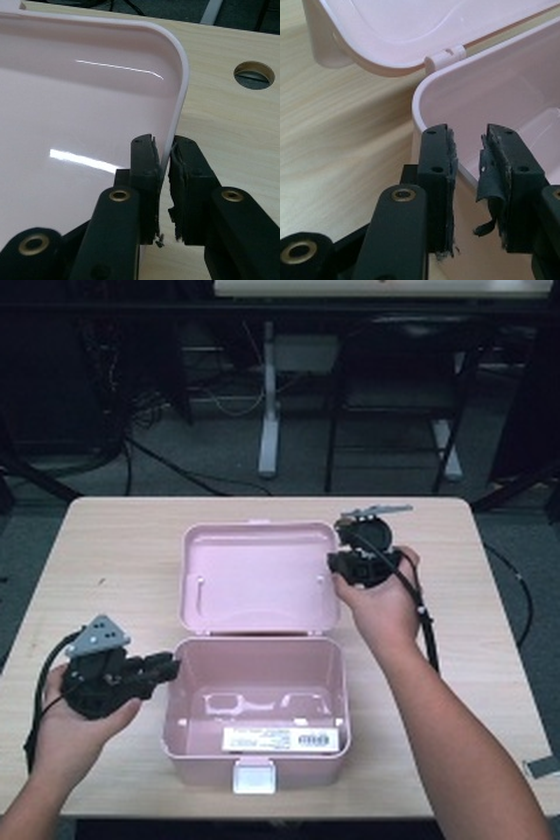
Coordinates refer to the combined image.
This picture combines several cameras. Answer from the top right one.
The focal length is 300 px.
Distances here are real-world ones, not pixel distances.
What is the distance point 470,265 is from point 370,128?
0.15 metres

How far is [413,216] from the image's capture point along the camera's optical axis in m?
0.06

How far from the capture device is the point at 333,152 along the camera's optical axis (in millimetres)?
252

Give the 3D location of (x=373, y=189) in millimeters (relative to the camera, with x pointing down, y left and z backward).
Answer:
(39, 36, -236)

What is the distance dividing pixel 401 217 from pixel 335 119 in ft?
0.73

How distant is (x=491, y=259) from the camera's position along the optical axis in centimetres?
12.1

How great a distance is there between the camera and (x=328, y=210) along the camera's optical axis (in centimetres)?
22.4

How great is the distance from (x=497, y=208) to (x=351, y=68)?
10.48 inches

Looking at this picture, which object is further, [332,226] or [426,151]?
[332,226]

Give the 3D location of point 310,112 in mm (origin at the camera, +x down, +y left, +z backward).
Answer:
(-25, 99, -275)

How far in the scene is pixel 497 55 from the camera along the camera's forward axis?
6.00 inches

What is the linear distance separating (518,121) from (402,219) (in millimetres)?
216

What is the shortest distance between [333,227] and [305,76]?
15.8cm

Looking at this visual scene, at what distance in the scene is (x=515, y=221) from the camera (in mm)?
77

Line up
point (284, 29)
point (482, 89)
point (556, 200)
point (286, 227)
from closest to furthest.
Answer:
point (556, 200) → point (482, 89) → point (286, 227) → point (284, 29)

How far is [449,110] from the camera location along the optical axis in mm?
160

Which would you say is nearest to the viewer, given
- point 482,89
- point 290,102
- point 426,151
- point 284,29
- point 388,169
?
point 426,151

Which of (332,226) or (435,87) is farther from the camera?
(332,226)

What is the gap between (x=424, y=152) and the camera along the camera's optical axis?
87 millimetres

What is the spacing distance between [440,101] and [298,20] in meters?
0.28

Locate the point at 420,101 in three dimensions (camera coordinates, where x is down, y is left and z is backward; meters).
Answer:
(-0.015, -0.001, -0.112)

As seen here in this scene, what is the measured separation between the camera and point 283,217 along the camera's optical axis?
8.59 inches
